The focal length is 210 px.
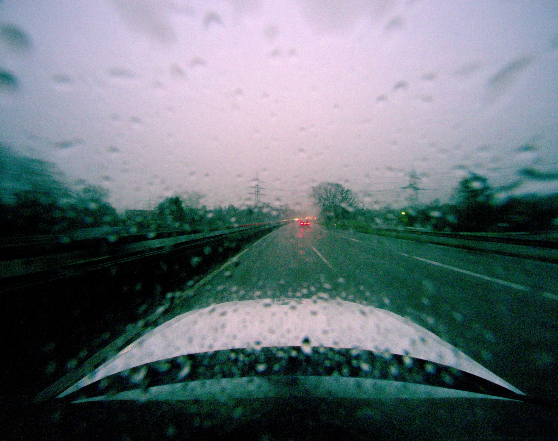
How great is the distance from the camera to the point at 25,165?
16302mm

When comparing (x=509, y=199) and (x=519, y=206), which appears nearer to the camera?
(x=519, y=206)

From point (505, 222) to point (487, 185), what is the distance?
400 inches

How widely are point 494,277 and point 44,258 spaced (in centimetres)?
951

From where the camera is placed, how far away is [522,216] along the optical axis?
36.8 metres

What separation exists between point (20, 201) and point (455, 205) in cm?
7466

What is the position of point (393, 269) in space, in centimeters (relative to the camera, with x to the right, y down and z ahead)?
(340, 154, 643)

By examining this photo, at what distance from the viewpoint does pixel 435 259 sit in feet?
26.5

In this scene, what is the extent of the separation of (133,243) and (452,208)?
5927 cm

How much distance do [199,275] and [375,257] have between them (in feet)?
22.1

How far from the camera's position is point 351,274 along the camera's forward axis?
19.5ft

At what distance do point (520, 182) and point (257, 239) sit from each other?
52.7 m

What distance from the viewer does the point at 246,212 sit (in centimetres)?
2269

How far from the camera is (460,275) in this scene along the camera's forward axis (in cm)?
572

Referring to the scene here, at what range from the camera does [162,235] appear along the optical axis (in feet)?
19.3

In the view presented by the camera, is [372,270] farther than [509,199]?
No

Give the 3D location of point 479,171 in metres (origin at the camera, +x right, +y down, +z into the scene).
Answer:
(41.51, -10.05, 44.10)

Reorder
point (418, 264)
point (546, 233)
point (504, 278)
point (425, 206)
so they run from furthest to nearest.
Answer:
point (425, 206)
point (546, 233)
point (418, 264)
point (504, 278)

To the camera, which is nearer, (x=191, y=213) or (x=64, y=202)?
(x=64, y=202)

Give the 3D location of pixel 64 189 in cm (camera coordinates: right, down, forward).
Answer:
(-1994, -268, 1904)

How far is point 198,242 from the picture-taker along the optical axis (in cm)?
863

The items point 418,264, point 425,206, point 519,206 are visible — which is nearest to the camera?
point 418,264

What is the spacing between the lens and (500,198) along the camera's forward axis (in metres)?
42.0
